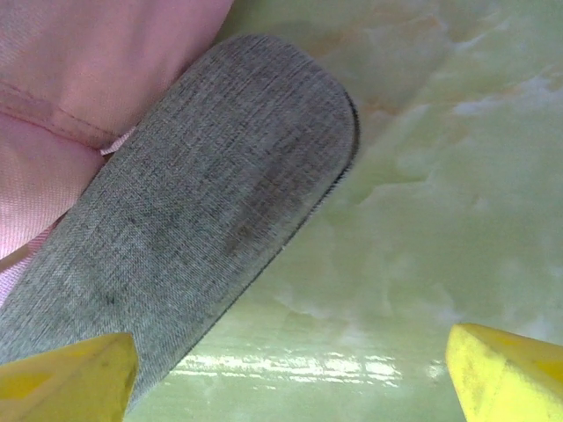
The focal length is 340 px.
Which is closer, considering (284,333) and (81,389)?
(81,389)

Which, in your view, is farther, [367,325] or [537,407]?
[367,325]

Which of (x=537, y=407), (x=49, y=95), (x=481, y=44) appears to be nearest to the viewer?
(x=537, y=407)

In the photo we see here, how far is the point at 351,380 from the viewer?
0.133 m

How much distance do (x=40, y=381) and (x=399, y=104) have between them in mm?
135

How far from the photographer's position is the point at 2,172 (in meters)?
0.086

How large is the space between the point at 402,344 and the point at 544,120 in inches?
3.90

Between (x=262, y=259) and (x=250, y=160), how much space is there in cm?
3.0

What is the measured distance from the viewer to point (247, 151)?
0.321 feet

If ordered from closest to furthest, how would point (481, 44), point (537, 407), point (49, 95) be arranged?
1. point (537, 407)
2. point (49, 95)
3. point (481, 44)

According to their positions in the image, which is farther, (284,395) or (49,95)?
(284,395)

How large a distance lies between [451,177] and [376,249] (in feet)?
0.129

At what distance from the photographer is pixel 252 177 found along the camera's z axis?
0.098m

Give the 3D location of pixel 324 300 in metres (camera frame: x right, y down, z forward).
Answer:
(0.016, 0.035, 0.134)

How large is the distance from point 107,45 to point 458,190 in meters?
0.127

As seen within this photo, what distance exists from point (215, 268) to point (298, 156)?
0.040 meters

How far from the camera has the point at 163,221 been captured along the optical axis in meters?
0.101

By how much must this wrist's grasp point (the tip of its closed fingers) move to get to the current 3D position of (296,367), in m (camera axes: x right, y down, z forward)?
(0.003, 0.026, 0.043)

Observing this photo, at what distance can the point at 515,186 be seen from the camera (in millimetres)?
126

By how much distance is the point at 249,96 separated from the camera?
0.326ft

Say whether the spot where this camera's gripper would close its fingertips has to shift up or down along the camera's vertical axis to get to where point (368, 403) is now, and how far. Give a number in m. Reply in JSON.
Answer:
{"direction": "down", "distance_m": 0.039}

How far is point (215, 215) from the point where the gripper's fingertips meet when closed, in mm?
42

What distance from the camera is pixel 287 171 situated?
98 mm

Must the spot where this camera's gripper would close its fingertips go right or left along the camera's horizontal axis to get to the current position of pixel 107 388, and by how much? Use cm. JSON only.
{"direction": "left", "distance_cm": 4.4}

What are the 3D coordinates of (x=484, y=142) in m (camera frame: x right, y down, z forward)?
(0.075, -0.026, 0.127)

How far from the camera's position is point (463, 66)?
0.417 feet

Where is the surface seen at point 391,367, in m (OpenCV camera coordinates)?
(0.042, 0.061, 0.132)
